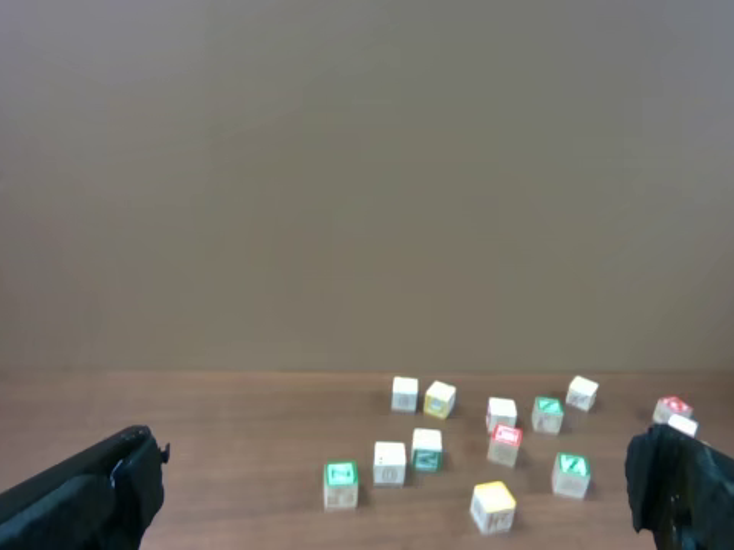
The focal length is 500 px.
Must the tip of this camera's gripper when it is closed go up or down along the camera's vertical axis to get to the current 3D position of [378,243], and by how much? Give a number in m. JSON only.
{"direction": "up", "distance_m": 0.074}

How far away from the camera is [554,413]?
0.579 meters

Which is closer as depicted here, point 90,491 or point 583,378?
point 90,491

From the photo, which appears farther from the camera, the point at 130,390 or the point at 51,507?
the point at 130,390

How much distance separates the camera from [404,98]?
0.563 meters

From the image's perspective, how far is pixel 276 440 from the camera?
560mm

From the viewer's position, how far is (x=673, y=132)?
592 mm

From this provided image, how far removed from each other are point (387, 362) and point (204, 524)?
0.317m

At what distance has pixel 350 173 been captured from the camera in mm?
593

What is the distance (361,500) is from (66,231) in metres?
0.457

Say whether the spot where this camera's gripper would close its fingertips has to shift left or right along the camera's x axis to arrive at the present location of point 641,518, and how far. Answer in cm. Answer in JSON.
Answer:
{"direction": "right", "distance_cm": 4.7}

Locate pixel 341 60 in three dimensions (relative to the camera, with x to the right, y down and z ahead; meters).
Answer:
(-0.027, -0.235, 0.545)

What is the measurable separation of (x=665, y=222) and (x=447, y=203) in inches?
11.91

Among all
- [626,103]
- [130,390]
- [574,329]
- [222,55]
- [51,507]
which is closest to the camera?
[51,507]

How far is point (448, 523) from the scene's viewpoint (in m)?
0.461

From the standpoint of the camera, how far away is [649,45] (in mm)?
552

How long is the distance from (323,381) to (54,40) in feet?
1.589

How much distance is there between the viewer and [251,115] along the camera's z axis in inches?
22.18

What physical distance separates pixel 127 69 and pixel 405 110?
300 millimetres

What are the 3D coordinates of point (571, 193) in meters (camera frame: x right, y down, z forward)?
(0.260, -0.104, 0.615)

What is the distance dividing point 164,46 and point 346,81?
0.192 m

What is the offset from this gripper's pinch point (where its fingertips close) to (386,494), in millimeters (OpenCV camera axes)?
(14, 184, 396)

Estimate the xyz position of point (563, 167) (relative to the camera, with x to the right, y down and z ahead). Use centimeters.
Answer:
(24.5, -13.4, 60.3)

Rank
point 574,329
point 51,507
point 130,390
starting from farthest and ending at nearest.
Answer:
point 574,329 → point 130,390 → point 51,507

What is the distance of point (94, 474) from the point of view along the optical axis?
78 mm

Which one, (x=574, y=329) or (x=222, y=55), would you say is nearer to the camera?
(x=222, y=55)

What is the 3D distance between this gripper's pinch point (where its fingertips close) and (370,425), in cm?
51.2
